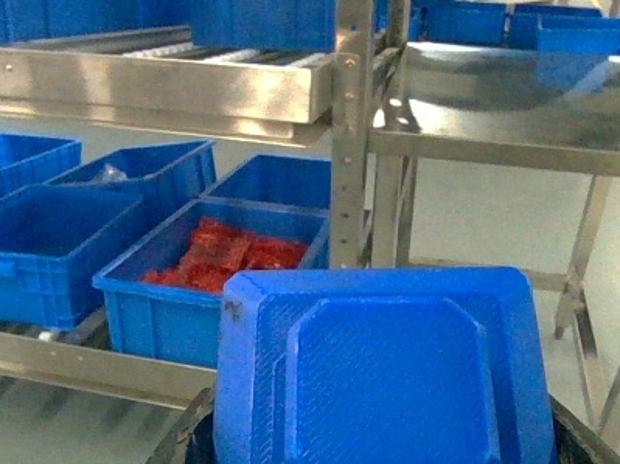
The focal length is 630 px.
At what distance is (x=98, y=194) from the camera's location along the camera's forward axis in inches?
60.83

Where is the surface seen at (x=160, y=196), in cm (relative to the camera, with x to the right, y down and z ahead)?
(-38.4, -9.0, 163.1)

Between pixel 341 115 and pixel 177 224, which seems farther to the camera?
pixel 177 224

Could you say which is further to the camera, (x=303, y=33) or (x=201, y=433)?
(x=303, y=33)

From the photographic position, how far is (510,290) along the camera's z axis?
3.25 inches

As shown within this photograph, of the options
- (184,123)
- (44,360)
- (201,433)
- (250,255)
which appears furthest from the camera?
(250,255)

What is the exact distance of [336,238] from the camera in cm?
106.8

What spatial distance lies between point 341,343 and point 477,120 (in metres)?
1.042

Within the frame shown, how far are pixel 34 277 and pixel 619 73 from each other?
1257mm

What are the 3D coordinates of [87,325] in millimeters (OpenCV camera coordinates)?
(-442, 187, 1243)

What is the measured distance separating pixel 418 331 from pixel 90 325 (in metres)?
1.263

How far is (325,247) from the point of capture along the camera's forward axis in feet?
4.283

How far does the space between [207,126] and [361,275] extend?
32.26 inches

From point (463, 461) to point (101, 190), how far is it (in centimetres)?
157.6

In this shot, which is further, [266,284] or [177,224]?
[177,224]

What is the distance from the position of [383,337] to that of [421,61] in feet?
4.589

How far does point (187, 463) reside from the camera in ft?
0.220

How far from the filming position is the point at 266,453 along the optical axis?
0.234 feet

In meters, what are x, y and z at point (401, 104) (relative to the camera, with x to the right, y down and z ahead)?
(0.161, -0.223, 1.121)

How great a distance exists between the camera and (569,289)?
1.692 m

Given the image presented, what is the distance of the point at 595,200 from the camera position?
1.560 meters

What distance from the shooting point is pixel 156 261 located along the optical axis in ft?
4.296

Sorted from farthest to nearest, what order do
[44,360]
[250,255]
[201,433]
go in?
[250,255] > [44,360] > [201,433]
